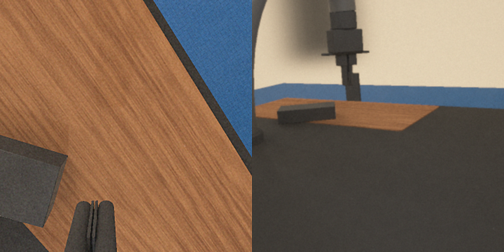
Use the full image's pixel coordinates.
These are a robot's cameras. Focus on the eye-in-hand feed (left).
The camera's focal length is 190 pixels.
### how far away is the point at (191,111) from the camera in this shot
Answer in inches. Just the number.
8.1

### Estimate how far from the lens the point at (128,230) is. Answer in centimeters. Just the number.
22.7

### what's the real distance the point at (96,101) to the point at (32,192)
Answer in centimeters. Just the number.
10.7

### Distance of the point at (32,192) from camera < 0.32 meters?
Yes

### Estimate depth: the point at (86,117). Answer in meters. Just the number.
0.198

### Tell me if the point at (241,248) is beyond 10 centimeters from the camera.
Yes

